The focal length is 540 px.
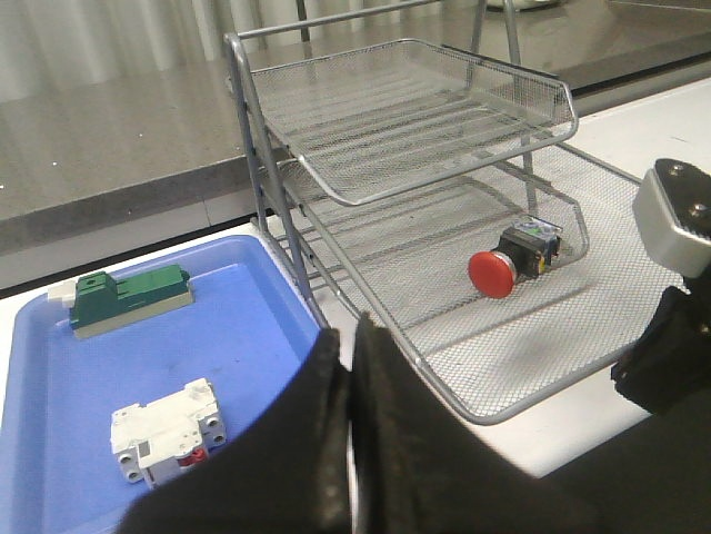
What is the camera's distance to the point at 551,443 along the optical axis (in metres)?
0.40

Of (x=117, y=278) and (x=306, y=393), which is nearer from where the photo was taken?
(x=306, y=393)

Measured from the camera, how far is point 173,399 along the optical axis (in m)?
0.42

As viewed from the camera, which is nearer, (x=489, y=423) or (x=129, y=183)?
(x=489, y=423)

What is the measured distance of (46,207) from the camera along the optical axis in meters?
0.63

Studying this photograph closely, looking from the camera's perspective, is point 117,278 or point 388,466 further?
point 117,278

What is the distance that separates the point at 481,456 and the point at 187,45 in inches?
51.16

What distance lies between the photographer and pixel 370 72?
2.390ft

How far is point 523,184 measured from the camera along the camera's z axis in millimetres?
643

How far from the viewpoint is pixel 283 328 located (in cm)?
52.7

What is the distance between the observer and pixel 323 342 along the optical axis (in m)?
0.11

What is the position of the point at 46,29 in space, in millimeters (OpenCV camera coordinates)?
(-618, -423, 1093)

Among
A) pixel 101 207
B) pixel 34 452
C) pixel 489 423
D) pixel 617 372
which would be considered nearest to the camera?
pixel 489 423

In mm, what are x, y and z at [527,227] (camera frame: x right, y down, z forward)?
(133, -12, 427)

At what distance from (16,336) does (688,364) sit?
1.857 ft

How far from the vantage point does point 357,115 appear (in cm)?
59.7

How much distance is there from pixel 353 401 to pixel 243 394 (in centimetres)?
38.3

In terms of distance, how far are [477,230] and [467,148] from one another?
173mm

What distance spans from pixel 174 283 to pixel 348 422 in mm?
516

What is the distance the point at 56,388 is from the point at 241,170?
327 millimetres

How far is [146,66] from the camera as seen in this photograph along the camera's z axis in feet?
3.92

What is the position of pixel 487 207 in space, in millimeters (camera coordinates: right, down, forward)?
(162, -43, 677)

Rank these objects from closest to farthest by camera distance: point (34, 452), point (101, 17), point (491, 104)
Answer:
point (34, 452)
point (491, 104)
point (101, 17)
